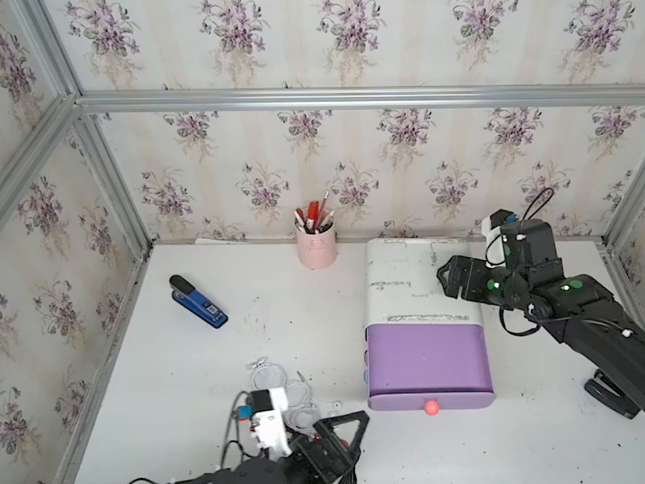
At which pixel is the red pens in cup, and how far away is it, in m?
(312, 219), 1.131 m
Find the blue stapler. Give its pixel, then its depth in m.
(185, 293), 1.071 m
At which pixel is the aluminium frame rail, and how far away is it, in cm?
(89, 101), 94.9 cm
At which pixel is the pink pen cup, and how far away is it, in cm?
(317, 248), 111.6 cm
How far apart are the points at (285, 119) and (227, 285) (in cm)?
46.7
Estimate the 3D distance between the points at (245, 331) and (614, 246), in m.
0.948
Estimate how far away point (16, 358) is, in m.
0.824
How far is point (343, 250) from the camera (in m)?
1.216
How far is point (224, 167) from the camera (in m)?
1.108
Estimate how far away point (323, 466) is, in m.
0.572
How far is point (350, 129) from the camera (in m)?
1.052
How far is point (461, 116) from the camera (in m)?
1.033
